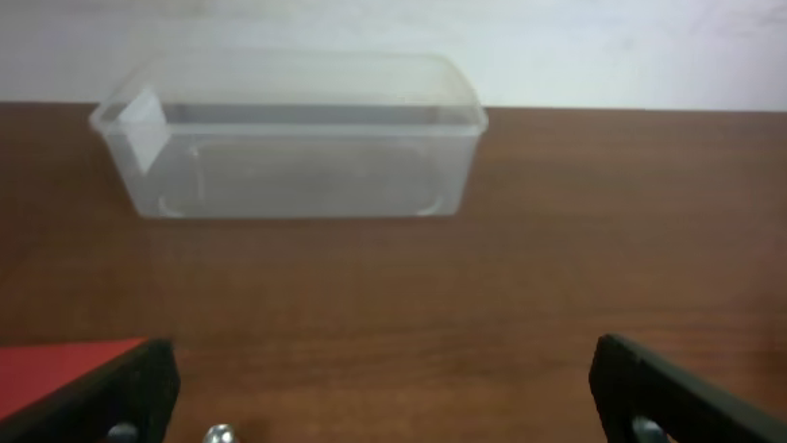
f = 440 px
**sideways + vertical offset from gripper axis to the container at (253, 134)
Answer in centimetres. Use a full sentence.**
To line the gripper up with the container at (253, 134) in its own frame, it should move 10.3 cm left and 2.7 cm down.

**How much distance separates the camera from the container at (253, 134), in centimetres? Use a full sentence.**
The container is at a depth of 33.6 cm.

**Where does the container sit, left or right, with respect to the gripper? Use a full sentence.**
To line up with the container, the gripper must shift left.

